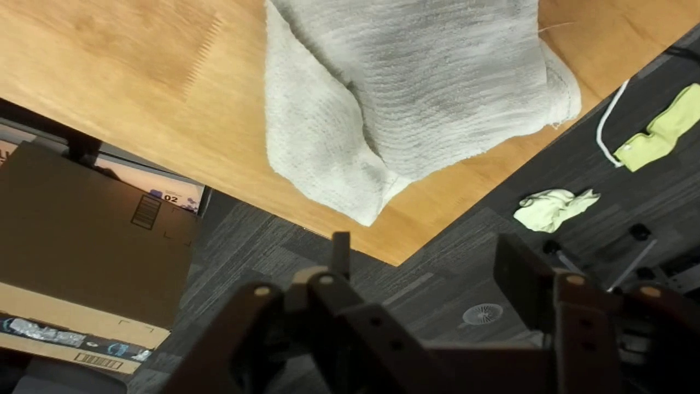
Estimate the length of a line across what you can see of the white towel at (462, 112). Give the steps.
Physical span ≈ 23.3 cm
Opposite edges: (266, 112), (577, 112)
Apparent span = 577 - 266 = 311 px
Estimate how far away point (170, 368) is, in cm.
264.2
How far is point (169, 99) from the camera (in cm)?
30.5
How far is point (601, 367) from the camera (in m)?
0.079
